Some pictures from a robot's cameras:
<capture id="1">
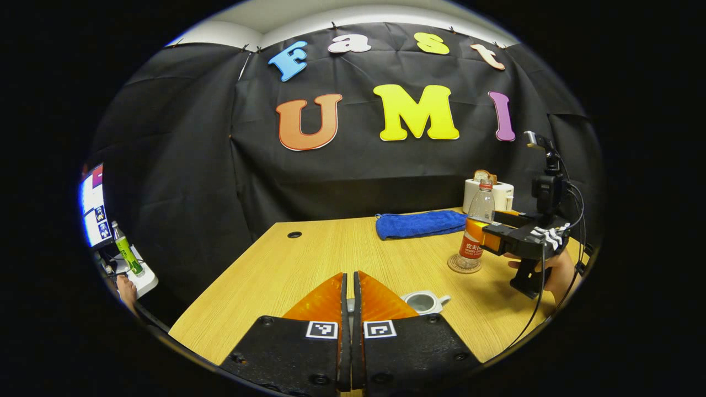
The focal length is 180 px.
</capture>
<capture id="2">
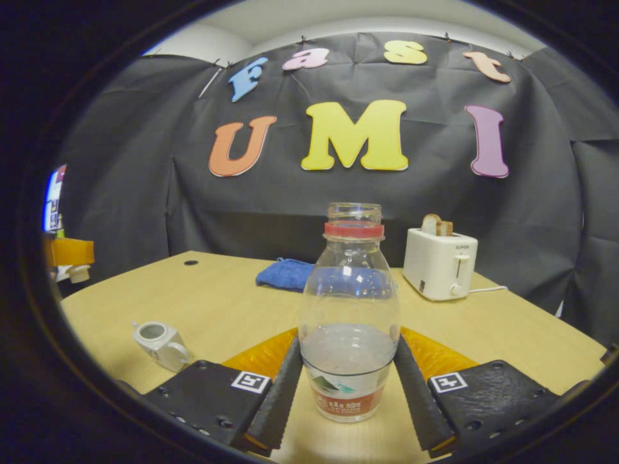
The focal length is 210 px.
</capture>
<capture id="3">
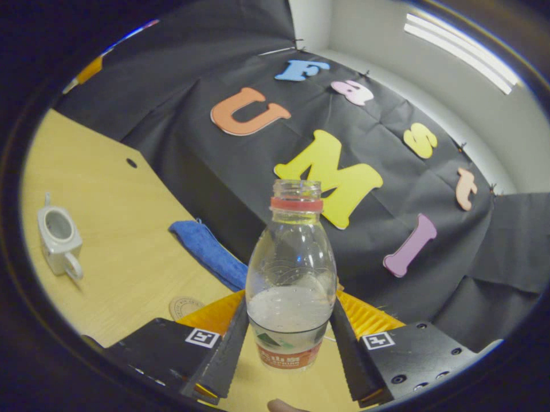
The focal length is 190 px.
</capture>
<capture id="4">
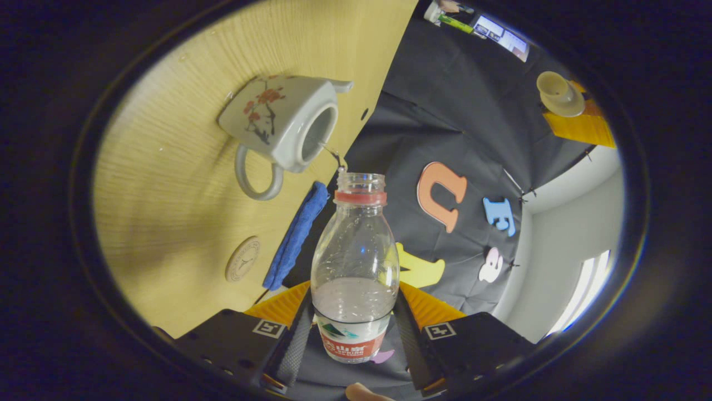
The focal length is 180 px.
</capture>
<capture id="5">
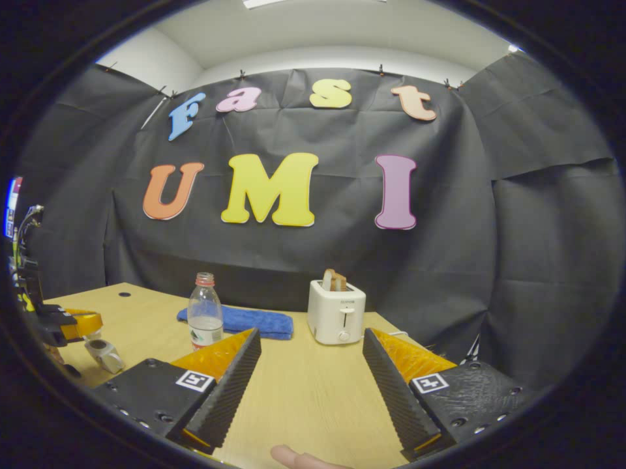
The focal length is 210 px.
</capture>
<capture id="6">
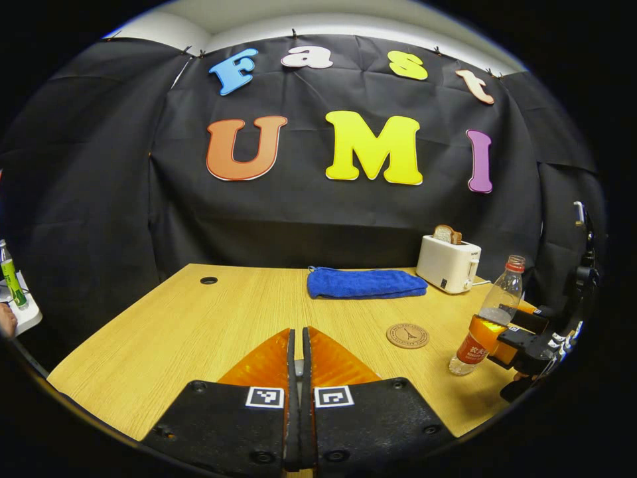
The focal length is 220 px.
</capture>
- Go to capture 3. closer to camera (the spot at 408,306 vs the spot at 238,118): the spot at 408,306
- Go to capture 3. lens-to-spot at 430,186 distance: 24.9 inches
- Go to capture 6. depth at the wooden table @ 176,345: 10.0 inches
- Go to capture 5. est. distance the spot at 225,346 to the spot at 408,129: 37.4 inches
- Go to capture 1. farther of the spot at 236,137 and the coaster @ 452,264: the spot at 236,137
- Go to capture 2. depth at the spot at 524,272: 16.2 inches
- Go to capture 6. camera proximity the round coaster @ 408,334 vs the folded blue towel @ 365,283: the round coaster
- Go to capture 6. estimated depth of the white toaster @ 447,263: 21.0 inches
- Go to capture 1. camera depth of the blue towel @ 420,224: 21.6 inches
